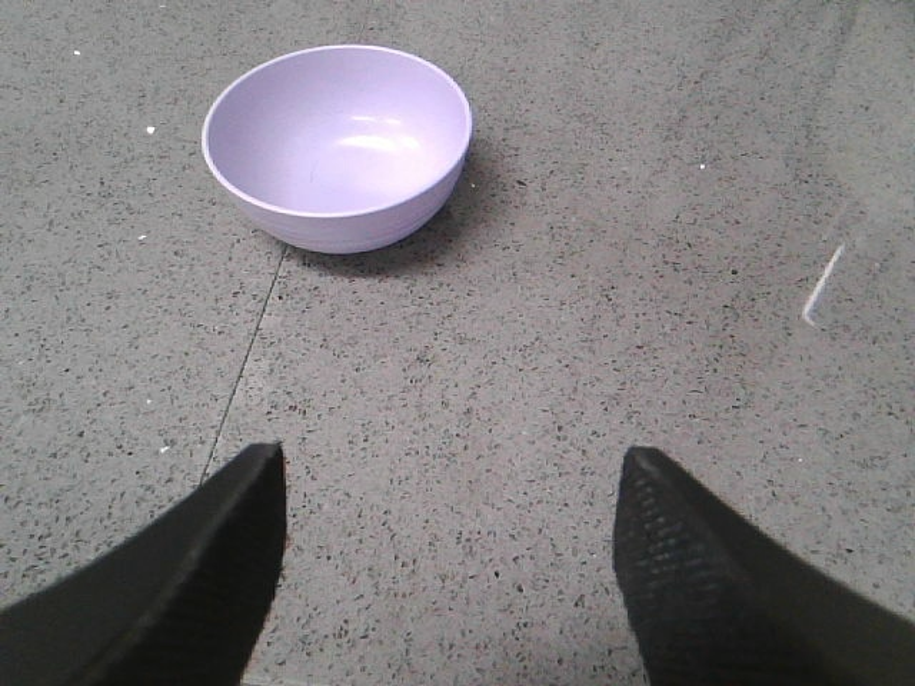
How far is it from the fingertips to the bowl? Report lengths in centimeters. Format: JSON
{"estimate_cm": 32.4}

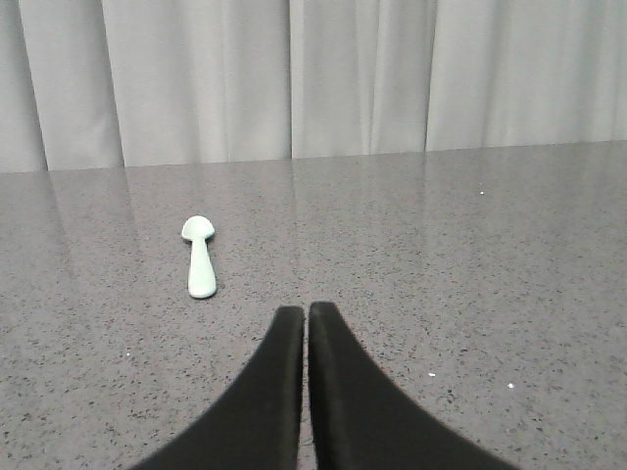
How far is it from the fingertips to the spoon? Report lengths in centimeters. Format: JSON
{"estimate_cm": 38.6}

